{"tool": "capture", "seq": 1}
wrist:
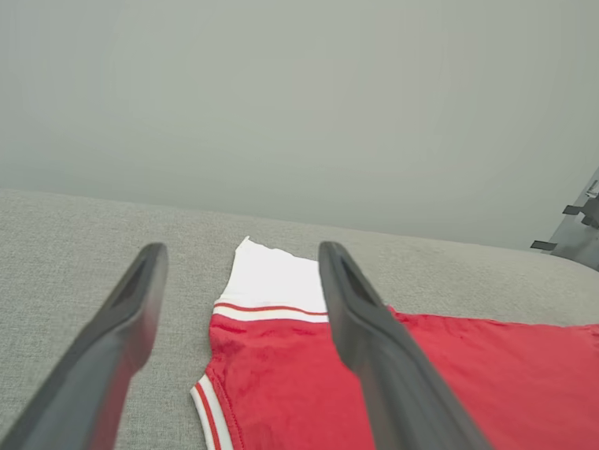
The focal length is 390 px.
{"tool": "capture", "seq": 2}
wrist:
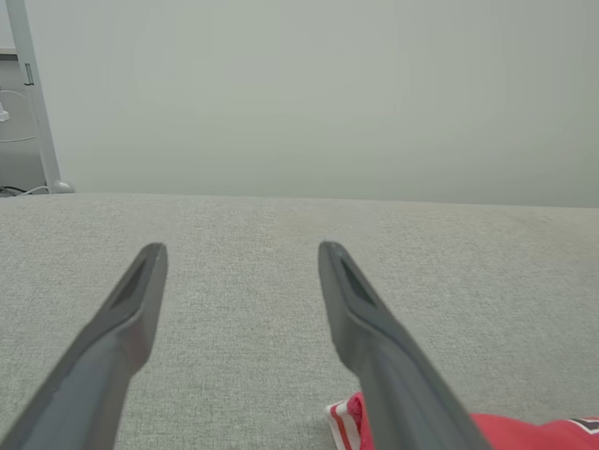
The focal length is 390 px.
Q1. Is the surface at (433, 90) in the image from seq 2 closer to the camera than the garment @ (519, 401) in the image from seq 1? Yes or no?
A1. No

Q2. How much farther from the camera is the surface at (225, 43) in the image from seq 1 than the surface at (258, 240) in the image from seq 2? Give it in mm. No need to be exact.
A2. 210mm

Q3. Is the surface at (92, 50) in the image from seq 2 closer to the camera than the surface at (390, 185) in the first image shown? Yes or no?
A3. Yes

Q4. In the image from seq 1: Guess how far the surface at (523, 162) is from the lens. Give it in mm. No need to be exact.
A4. Around 826mm

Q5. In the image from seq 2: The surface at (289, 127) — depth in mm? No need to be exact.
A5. Around 664mm

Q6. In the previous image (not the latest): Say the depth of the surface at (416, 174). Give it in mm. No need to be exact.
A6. Around 787mm

